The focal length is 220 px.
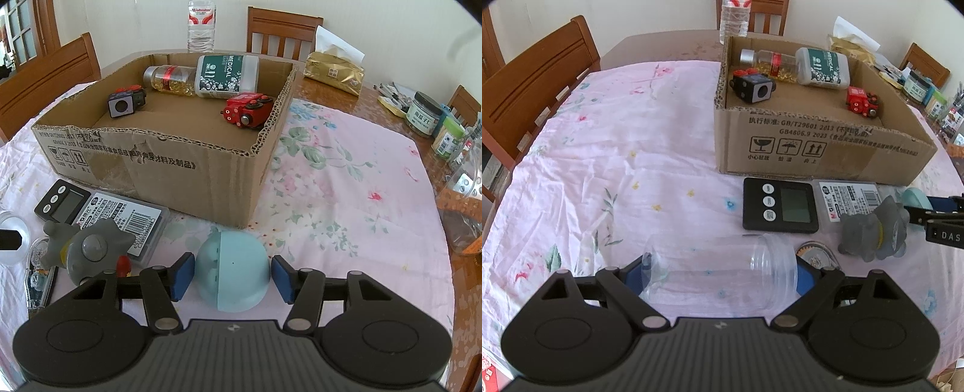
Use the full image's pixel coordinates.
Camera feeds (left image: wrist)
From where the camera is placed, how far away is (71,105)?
20.3 centimetres

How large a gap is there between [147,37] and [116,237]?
154.9cm

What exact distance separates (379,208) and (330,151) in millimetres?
93

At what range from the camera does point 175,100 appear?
0.291 metres

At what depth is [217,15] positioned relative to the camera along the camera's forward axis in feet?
2.920

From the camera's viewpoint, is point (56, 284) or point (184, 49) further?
point (184, 49)

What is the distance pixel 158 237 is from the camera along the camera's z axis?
0.565 ft

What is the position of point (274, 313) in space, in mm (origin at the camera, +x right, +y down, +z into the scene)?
(27, 71, 137)

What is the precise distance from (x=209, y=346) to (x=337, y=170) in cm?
23.2

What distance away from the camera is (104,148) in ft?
0.482

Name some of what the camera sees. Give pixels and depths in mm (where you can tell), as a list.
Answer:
- capsule bottle (169, 79): 276 mm
- black cube toy (125, 101): 244 mm
- red toy (247, 109): 214 mm
- white medical bottle (227, 77): 260 mm
- water bottle (201, 27)
- gold tissue pack (333, 71): 373 mm

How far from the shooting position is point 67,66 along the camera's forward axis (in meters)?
0.421

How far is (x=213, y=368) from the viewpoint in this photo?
0.134ft

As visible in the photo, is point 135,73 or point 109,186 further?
point 135,73

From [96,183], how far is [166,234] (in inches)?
3.72

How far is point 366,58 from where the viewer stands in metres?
0.854

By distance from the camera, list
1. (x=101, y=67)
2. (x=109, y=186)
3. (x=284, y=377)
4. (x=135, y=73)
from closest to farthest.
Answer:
(x=284, y=377) < (x=109, y=186) < (x=135, y=73) < (x=101, y=67)

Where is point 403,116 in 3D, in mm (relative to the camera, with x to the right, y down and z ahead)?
(367, -197, 350)
